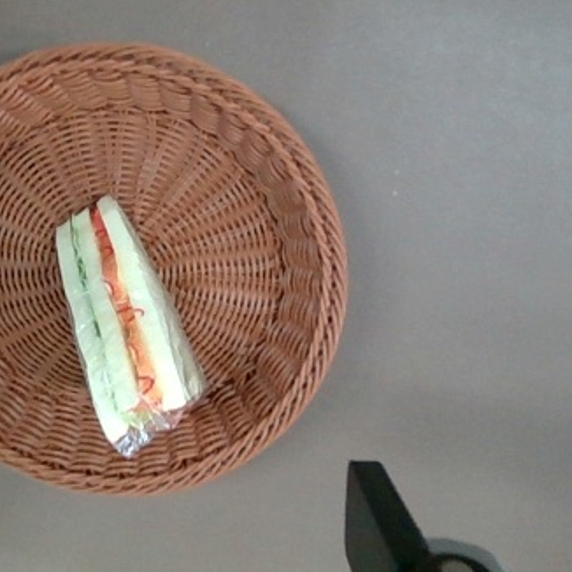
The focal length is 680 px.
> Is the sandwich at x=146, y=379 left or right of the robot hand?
I'm going with left.
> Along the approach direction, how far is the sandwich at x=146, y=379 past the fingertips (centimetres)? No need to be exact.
21 cm or so.
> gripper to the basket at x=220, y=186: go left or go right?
I'm going with right.
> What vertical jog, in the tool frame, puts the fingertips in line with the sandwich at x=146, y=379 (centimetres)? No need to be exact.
Move the gripper 5 cm down.
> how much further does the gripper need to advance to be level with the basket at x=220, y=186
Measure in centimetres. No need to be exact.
Close to 30 cm.
